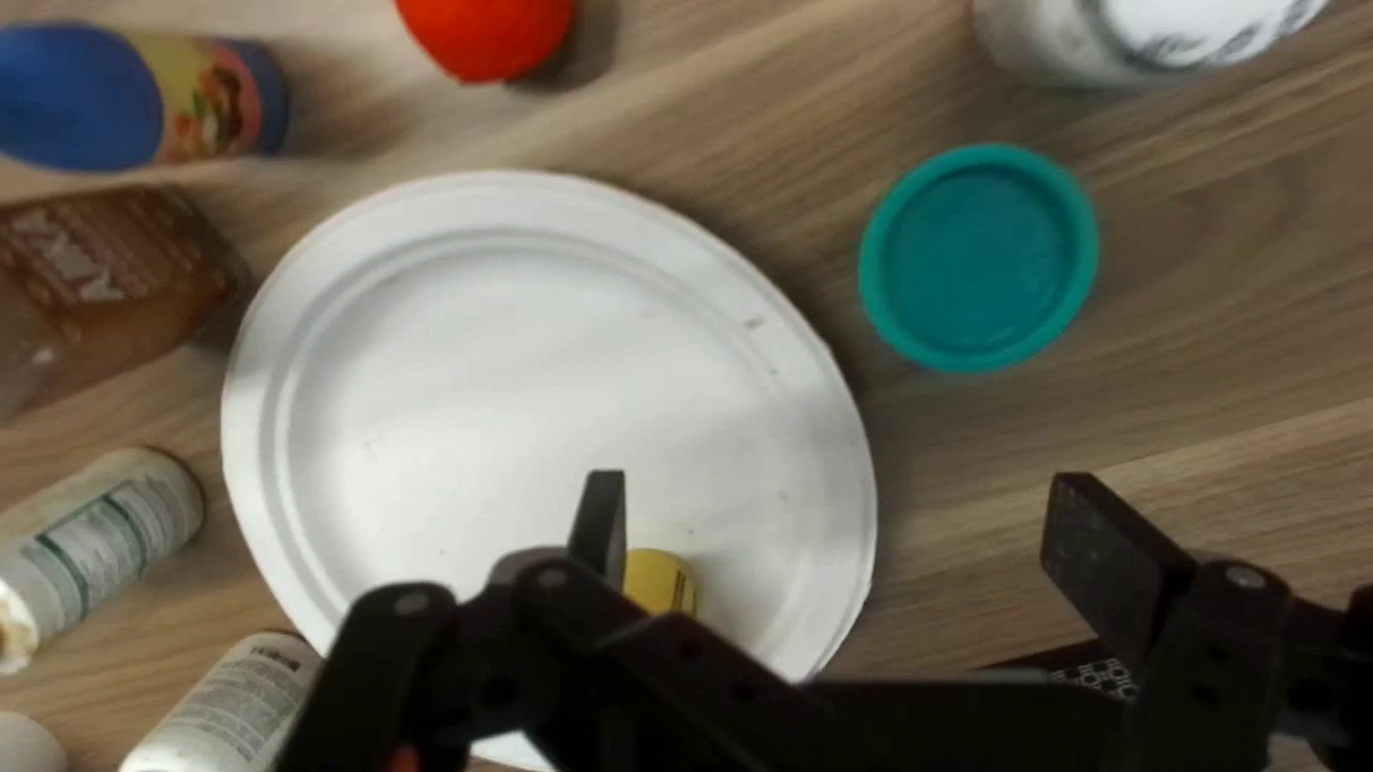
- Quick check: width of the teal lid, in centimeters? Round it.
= 5
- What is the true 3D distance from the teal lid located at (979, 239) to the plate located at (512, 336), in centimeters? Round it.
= 14
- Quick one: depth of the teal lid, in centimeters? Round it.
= 18
